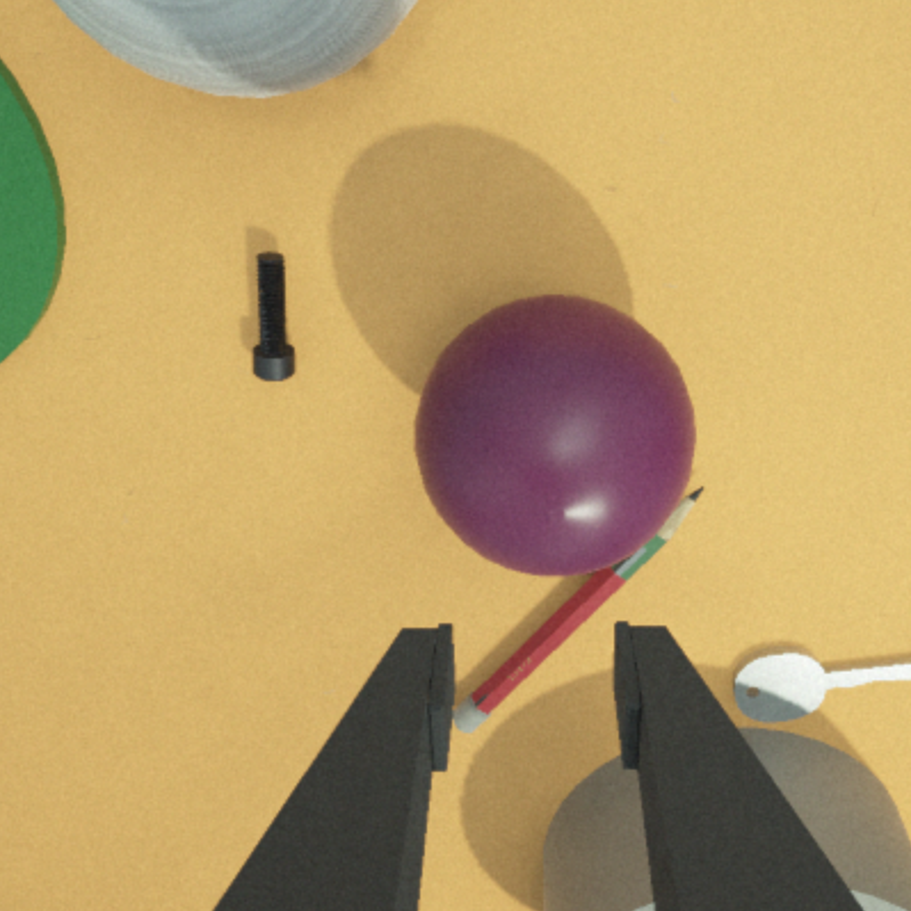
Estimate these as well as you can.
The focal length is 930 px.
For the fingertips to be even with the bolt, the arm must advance 85 millimeters.
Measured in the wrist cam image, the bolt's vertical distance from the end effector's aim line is 18 millimeters up.
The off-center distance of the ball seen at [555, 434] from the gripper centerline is 4 millimeters to the right.
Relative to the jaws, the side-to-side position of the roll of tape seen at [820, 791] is 78 millimeters to the right.
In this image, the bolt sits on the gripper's left.
